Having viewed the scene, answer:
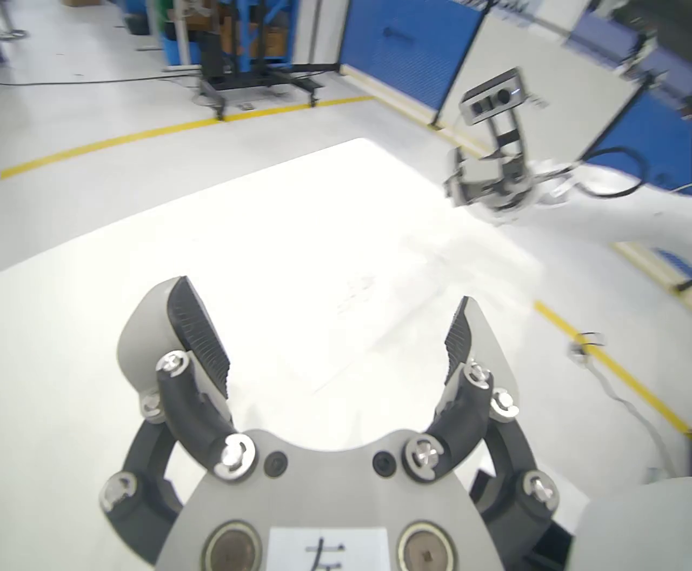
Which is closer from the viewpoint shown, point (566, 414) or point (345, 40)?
point (566, 414)

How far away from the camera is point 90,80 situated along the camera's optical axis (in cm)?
190.5

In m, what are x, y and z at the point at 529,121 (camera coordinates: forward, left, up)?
(2.316, -1.832, 1.557)

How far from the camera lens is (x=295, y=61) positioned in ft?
9.024

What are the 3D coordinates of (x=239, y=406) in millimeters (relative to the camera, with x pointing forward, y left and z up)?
(282, 108, -134)

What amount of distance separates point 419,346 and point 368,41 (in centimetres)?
366.1

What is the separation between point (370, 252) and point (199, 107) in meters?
2.332

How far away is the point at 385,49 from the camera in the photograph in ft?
8.789

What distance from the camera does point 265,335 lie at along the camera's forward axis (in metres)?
0.333

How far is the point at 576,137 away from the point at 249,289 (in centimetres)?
321.9

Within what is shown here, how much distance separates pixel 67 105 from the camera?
1645 mm

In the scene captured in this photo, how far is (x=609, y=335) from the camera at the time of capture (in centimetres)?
152.2

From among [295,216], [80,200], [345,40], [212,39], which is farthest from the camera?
[345,40]

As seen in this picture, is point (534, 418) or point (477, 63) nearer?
point (534, 418)

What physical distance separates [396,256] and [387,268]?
41 millimetres

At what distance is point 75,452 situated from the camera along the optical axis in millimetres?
222

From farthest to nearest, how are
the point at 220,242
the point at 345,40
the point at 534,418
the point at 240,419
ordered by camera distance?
the point at 345,40 > the point at 534,418 > the point at 220,242 > the point at 240,419

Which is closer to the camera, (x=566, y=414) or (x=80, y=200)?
(x=566, y=414)

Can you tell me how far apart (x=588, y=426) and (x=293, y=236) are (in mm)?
1608

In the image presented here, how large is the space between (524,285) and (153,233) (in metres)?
0.705

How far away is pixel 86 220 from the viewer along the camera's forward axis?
3.861 feet

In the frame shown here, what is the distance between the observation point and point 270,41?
2.460m

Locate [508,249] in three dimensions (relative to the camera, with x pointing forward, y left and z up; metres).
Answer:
(0.607, -0.414, 0.087)
